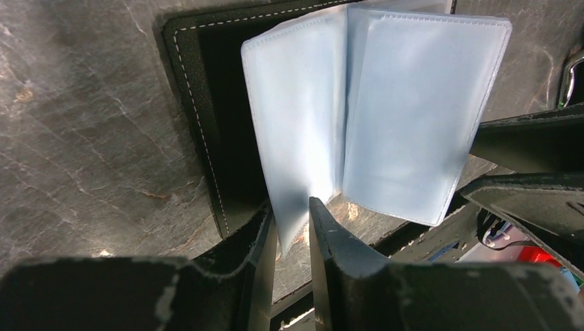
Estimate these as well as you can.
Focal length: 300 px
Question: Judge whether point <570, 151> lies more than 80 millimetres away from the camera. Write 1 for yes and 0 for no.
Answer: 1

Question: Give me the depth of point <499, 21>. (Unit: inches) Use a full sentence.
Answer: Seen from the camera, point <499, 21> lies at a depth of 4.2 inches.

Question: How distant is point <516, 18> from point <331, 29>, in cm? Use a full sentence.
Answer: As the crow flies, point <331, 29> to point <516, 18> is 18.1 centimetres.

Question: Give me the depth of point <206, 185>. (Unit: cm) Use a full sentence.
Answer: Point <206, 185> has a depth from the camera of 12.9 centimetres.

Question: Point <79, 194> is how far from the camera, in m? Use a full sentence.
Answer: Point <79, 194> sits 0.101 metres from the camera.

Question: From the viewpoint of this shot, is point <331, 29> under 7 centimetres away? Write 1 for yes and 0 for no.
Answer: 0

